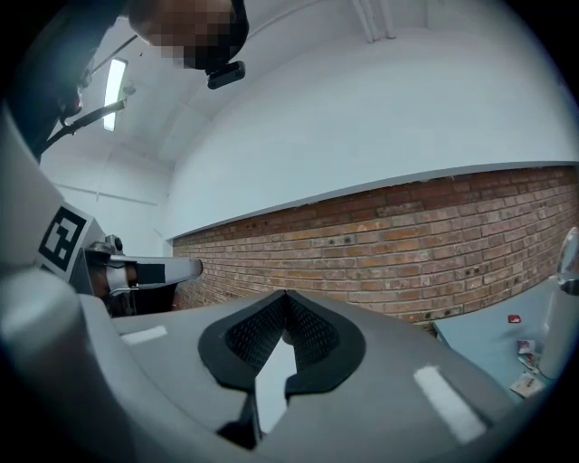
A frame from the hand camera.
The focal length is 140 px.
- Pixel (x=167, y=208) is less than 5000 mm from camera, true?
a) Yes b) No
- a
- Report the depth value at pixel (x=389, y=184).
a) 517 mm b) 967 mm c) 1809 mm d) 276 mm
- a
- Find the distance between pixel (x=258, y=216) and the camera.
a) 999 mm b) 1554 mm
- a
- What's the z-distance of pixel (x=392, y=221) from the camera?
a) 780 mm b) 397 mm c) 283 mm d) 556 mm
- d
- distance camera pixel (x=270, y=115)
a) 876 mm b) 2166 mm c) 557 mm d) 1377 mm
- a
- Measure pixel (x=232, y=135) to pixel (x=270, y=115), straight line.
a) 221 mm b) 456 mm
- b
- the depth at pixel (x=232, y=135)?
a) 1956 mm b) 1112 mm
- b
